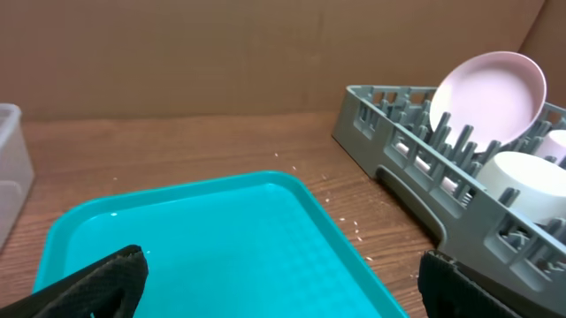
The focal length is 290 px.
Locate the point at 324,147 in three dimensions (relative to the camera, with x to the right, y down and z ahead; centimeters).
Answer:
(7.6, -2.3, 55.1)

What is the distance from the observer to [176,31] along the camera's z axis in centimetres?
50.0

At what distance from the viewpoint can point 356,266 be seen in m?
0.32

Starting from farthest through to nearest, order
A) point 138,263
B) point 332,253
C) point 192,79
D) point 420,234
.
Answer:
1. point 192,79
2. point 420,234
3. point 332,253
4. point 138,263

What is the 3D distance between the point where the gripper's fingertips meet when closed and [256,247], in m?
0.25

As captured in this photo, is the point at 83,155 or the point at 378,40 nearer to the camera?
the point at 83,155

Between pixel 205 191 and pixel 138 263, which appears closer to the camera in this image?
pixel 138 263

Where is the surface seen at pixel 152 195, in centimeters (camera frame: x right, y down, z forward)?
(-16.7, 4.5, 36.3)

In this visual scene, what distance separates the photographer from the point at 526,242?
28.1 centimetres

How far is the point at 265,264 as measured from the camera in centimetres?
31.2

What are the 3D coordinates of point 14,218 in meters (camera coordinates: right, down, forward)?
(-0.297, 0.065, 0.313)

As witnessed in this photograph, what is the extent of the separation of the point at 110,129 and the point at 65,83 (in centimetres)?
10.1

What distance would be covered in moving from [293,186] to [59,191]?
12.10 inches

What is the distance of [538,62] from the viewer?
0.80 meters

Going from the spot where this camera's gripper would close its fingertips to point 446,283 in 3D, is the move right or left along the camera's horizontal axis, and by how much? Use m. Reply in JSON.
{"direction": "right", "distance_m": 0.047}

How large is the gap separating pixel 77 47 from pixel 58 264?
1.183 ft

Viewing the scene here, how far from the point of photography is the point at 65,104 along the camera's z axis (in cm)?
50.0

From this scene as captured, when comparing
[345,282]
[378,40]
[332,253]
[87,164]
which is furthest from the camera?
[378,40]

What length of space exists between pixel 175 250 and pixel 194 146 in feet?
0.74

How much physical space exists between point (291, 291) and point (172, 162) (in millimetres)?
276

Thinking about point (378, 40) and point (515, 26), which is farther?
point (515, 26)

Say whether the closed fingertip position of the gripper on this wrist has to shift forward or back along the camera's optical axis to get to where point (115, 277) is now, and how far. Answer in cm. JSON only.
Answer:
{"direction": "back", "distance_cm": 1.7}

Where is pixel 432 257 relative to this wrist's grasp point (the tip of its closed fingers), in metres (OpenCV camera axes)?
(0.047, -0.003, -0.006)

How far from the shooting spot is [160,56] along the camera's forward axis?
0.51m

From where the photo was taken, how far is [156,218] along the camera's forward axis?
346 millimetres

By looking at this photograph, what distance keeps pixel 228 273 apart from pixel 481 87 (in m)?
0.55

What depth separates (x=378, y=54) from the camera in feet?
2.21
